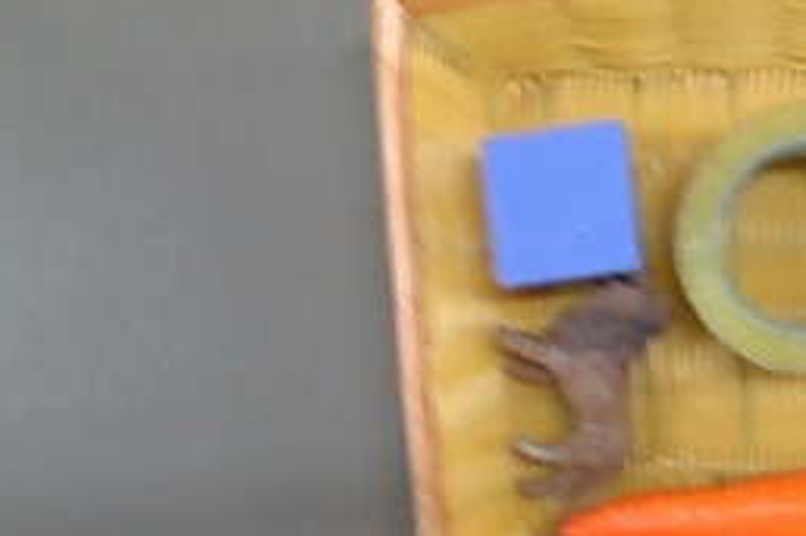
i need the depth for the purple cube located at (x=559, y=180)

Roughly 49.3 cm

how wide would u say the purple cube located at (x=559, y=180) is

Roughly 6.0 cm

